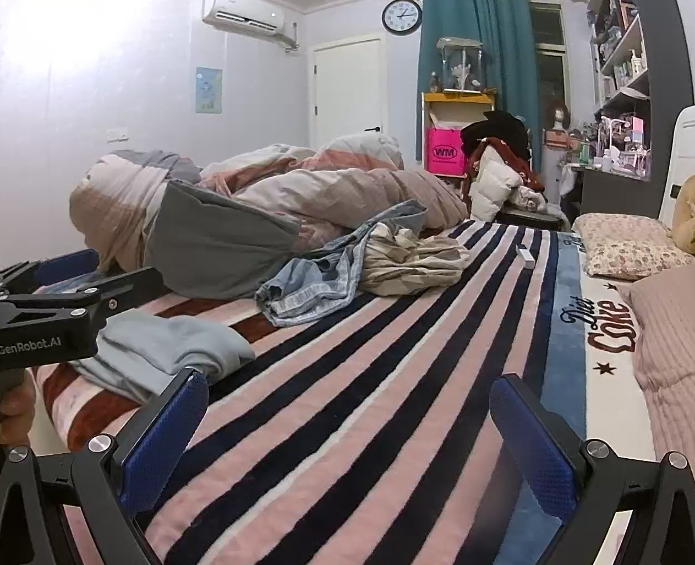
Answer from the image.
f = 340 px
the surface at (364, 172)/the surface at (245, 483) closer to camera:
the surface at (245, 483)
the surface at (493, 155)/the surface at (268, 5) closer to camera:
the surface at (493, 155)
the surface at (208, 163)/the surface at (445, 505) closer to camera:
the surface at (445, 505)
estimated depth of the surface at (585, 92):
2.0 metres
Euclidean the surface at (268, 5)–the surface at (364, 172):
2.8 metres
